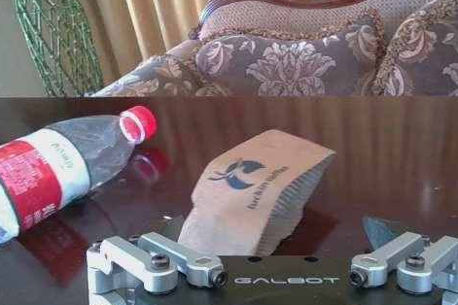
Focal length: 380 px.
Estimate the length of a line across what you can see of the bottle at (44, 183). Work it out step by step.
Actual span: about 5.8 cm
Opposite edges: (19, 139), (59, 208)
Span in the image = sqrt((59 - 19)^2 + (208 - 139)^2) = 80 px
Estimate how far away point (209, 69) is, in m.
1.435
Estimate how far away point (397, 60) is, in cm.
120.7
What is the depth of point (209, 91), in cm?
145.0
